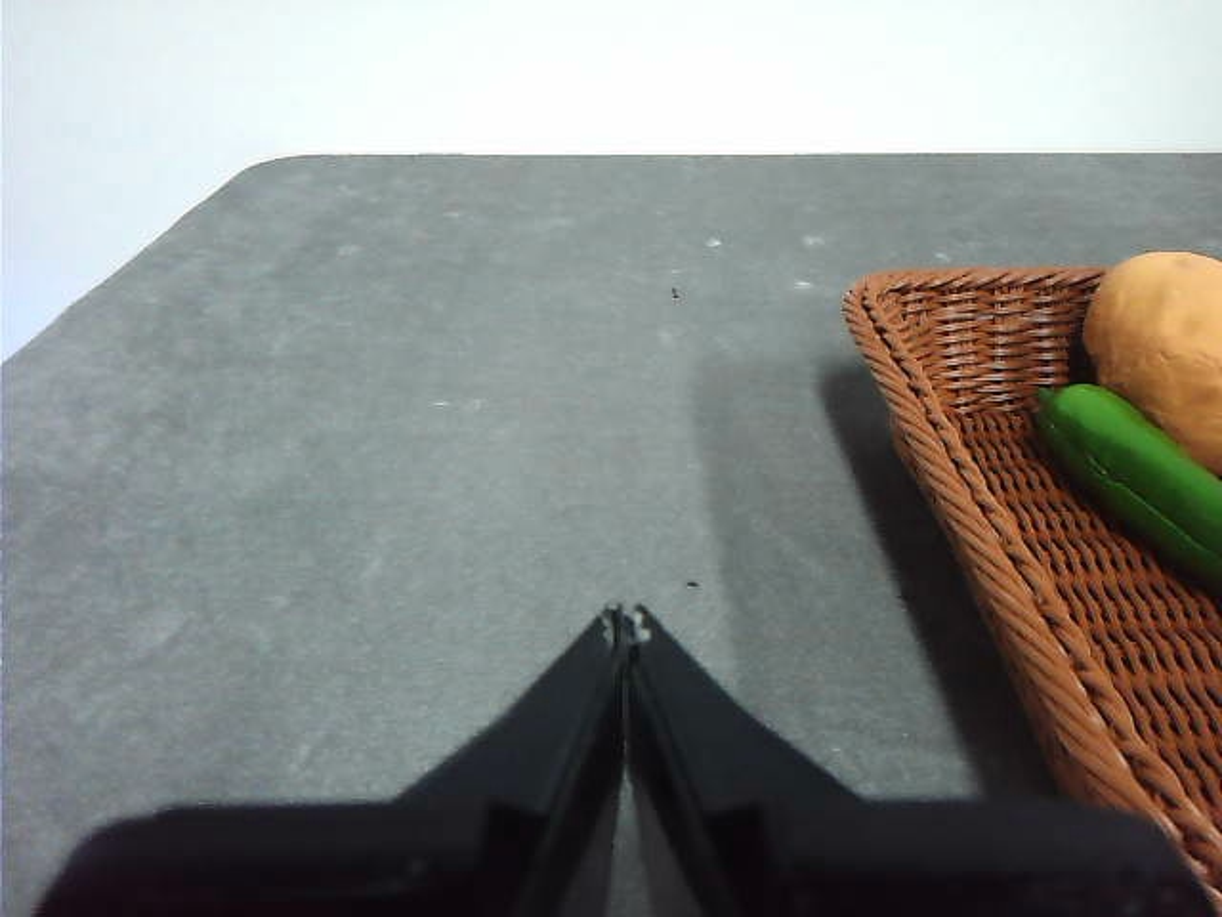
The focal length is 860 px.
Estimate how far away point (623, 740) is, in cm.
11.9
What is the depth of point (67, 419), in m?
0.391
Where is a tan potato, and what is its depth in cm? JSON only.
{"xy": [1169, 344], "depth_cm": 31.3}
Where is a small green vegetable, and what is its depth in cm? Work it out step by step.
Location: (1137, 469)
Edges: (1109, 518), (1173, 442)
Span in the image = sqrt((1173 - 1109)**2 + (518 - 442)**2) = 99 px
Physical span ~ 3.3 cm
Depth = focal length * physical span / span in the image = 860 * 3.3 / 99 = 28.7 cm
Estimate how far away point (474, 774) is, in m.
0.083
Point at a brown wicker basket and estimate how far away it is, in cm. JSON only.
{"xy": [974, 497], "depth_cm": 24.0}
